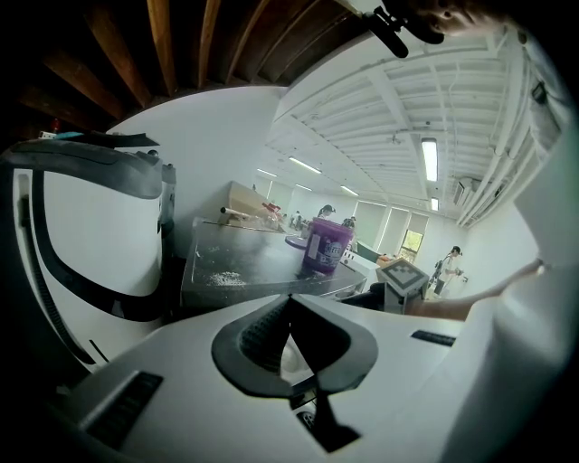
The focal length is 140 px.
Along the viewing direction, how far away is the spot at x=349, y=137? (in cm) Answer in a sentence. In this image, the depth of the spot at x=349, y=137 is roughly 225.6 cm.
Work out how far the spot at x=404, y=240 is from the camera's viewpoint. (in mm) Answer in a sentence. In this image, the depth of the spot at x=404, y=240 is roughly 4057 mm.
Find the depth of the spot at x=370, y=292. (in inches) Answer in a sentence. The camera is separated from the spot at x=370, y=292 by 7.0 in.
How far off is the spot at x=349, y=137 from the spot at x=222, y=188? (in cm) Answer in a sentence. The distance separating the spot at x=222, y=188 and the spot at x=349, y=137 is roughly 250.5 cm.
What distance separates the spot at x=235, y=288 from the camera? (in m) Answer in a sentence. The distance between the lens and the spot at x=235, y=288 is 0.248 m.
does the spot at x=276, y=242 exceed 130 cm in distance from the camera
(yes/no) No
